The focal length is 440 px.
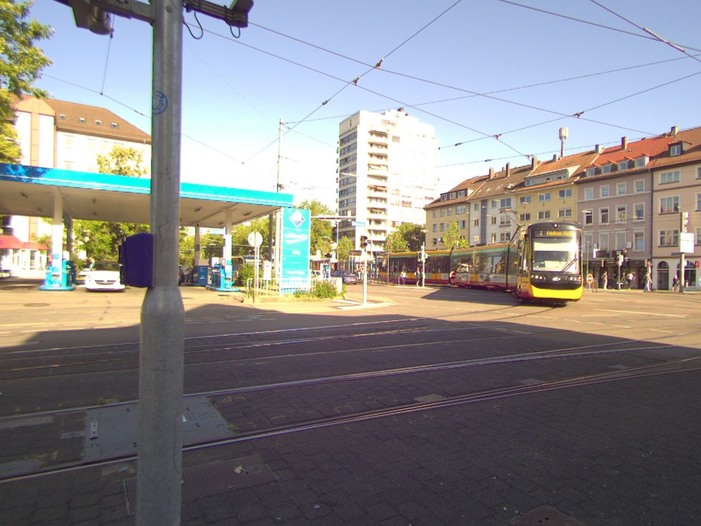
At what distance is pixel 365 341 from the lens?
26.6 ft

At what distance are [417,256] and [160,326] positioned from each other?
106ft

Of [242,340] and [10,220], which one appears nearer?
[242,340]

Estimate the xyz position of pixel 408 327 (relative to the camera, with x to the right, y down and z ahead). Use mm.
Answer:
(1329, 1430, 10136)

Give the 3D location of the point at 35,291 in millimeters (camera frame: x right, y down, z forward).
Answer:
(-12872, 1128, 18260)

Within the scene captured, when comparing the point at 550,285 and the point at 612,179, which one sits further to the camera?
the point at 612,179

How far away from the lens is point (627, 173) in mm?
56854

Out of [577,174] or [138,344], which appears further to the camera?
[577,174]

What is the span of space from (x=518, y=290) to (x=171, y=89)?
20002 mm

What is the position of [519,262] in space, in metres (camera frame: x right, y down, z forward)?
(7.47, -0.02, 19.44)

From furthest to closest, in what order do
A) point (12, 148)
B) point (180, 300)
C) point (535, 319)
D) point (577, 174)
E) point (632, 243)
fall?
point (577, 174) > point (632, 243) > point (12, 148) > point (180, 300) > point (535, 319)

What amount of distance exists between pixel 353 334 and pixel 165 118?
24.2 ft

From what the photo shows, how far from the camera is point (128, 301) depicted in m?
16.3

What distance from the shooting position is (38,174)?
1878 centimetres

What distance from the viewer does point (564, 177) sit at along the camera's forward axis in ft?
210

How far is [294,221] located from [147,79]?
18.5m

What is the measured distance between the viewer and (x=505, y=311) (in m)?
14.4

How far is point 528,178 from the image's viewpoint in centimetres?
7076

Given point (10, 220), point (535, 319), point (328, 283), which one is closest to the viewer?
point (535, 319)

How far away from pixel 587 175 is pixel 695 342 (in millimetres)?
59927

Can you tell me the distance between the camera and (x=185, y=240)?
49060 mm

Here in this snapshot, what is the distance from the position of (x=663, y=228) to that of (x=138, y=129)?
64.9 metres

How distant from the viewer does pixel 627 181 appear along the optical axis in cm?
5689
